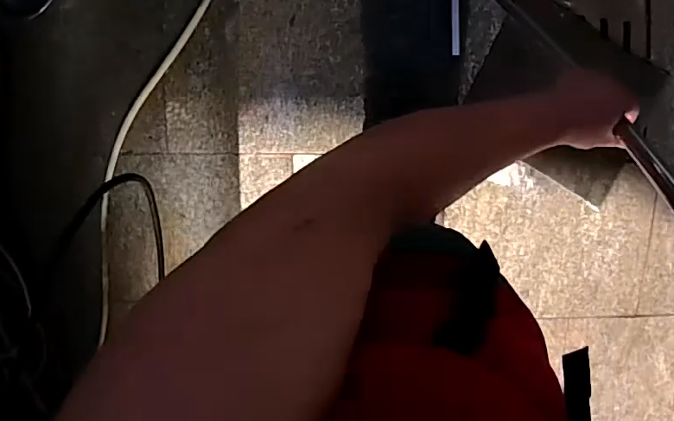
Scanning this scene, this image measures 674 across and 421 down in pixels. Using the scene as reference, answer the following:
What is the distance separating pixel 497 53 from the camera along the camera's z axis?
1.262 metres

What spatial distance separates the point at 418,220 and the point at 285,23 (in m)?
0.938

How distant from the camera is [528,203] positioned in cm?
133.8

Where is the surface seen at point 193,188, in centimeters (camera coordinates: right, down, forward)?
(-39.0, -6.0, 141.1)

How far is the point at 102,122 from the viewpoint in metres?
1.389

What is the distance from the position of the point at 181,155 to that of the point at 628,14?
1.257 metres

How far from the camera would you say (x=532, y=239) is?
137.1cm

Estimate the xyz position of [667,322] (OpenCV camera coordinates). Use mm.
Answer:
(1025, 350, 1391)

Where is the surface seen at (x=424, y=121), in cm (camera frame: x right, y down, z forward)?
(6.4, -6.4, 37.8)

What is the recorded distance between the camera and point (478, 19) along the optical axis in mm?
1221

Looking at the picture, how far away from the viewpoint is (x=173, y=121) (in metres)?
1.381

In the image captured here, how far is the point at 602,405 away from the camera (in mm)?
1476

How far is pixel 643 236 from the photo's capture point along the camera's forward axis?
133.0cm

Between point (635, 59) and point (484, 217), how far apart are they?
598mm

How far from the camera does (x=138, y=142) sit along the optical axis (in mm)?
1397
